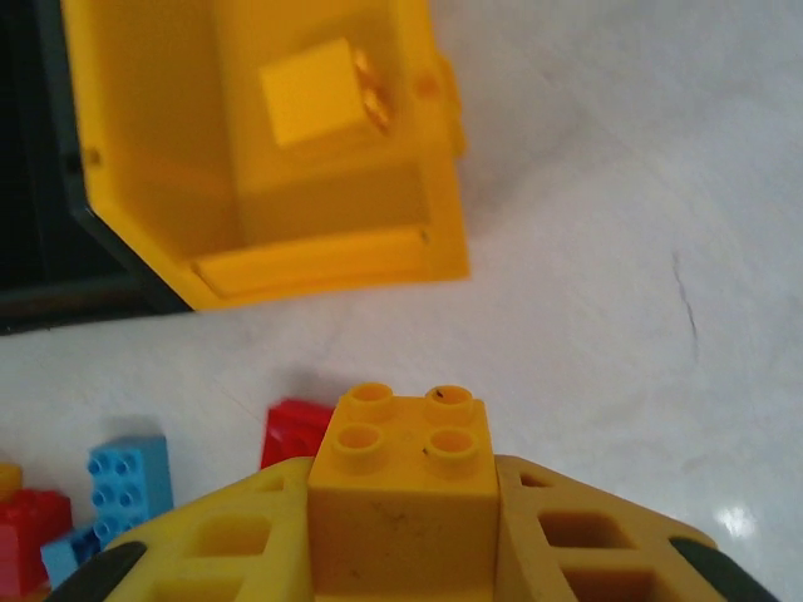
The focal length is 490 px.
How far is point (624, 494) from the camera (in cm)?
20.7
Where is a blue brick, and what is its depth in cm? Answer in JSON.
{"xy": [129, 469], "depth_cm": 24.0}
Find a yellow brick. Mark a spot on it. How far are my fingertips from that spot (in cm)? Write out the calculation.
Where the fingertips would meet: at (403, 488), depth: about 9.3 cm
Yellow brick: at (403, 477), depth: about 7.9 cm
Forward = object depth - fingertip depth = 7.9 - 9.3 = -1.4 cm
Right of the fingertips: about 0.0 cm
Down from the fingertips: about -0.7 cm
Total distance = sqrt(forward^2 + right^2 + down^2) = sqrt((-1.4)^2 + 0.0^2 + (-0.7)^2) = 1.6 cm
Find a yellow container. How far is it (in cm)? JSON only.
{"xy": [339, 201], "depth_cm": 22.6}
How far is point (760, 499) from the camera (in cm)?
19.5
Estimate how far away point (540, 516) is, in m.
0.069
